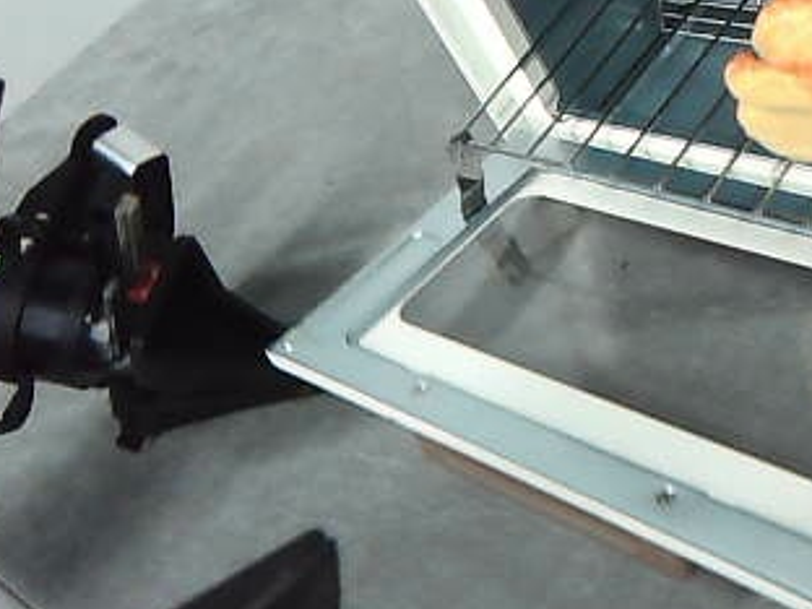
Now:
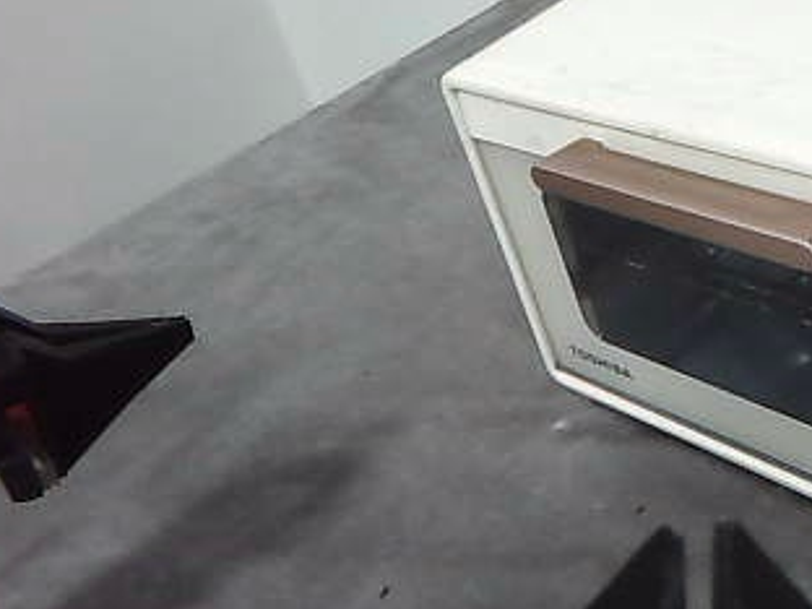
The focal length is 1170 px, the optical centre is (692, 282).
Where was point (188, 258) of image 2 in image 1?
[132, 99]
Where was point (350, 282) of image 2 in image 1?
[298, 94]
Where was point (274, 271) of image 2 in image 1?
[220, 97]
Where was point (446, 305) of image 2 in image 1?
[399, 100]
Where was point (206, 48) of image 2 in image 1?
out of view
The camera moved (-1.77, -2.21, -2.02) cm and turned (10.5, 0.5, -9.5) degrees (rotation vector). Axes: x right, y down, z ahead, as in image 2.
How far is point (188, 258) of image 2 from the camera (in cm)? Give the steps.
Match in image 1: (132, 99)
Lens distortion: small
Corrected for the turn = (132, 99) rotated by (-10.5, -0.5, 9.5) degrees = (150, 224)
Parallax in x = 150 - 188 = -38 px
Pixels from centre = 150 - 692 = -542 px
Depth = (focal length * move right - pixels from centre * move ahead) / parallax = (1170 * (-1.77) - (-542) * (-2.02)) / (-38) = (-2070.9 - 1094.84) / (-38) = -3165.74 / (-38) = 83.3 cm
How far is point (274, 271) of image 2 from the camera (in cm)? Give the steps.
Match in image 1: (220, 97)
Lens distortion: small
Corrected for the turn = (220, 97) rotated by (-10.5, -0.5, 9.5) degrees = (236, 237)
Parallax in x = 236 - 274 = -38 px
Pixels from centre = 236 - 692 = -456 px
Depth = (focal length * move right - pixels from centre * move ahead) / parallax = (1170 * (-1.77) - (-456) * (-2.02)) / (-38) = (-2070.9 - 921.12) / (-38) = -2992.02 / (-38) = 78.7 cm
